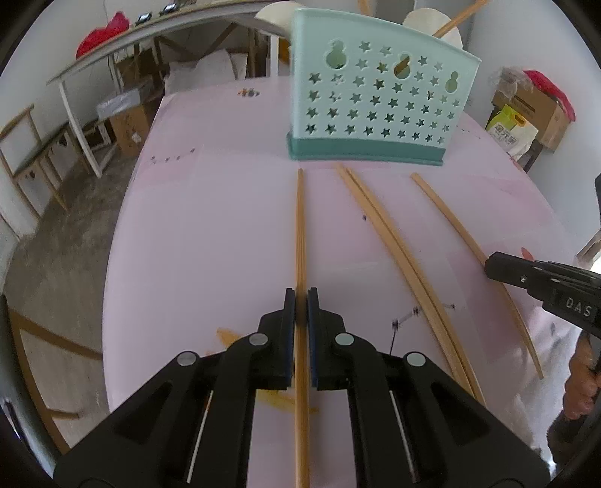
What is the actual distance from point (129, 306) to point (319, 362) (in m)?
0.131

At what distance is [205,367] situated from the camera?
0.064m

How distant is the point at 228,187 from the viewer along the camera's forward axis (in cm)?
18.5

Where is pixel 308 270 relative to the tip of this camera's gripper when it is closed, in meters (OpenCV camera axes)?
(0.004, -0.015, 0.013)

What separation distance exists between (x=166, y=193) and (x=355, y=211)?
0.165 m

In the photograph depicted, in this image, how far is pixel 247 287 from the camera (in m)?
0.134

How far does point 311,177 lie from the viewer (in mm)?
197

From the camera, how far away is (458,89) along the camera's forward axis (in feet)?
0.496

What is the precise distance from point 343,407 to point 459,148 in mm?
361

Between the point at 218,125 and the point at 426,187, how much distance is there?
0.830ft

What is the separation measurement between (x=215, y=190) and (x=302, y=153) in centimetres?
8.8

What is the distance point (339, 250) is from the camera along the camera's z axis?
15.4 centimetres

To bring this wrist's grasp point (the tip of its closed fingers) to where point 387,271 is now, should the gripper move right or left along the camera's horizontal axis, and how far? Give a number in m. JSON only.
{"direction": "right", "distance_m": 0.057}

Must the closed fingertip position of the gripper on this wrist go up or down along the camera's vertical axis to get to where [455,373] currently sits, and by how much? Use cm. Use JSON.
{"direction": "down", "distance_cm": 4.9}

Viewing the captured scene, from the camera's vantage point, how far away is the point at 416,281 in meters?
0.140

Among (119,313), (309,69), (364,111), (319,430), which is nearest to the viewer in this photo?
(319,430)

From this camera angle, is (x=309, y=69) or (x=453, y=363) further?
(x=309, y=69)

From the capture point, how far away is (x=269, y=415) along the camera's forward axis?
9.1 centimetres

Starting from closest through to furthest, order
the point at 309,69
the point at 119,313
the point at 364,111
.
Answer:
1. the point at 119,313
2. the point at 309,69
3. the point at 364,111

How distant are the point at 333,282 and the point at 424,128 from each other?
184mm

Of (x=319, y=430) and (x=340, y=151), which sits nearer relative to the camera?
(x=319, y=430)

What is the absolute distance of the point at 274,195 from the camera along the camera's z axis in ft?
0.596

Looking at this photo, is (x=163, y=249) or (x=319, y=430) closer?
(x=319, y=430)

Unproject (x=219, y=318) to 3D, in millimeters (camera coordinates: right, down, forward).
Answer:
(-47, 46, 121)

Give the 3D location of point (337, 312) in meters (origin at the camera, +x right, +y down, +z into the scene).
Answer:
(0.020, 0.043, 0.129)

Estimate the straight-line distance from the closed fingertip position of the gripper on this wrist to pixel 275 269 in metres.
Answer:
0.026

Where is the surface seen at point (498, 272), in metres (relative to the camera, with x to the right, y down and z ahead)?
(0.151, 0.026, 0.129)
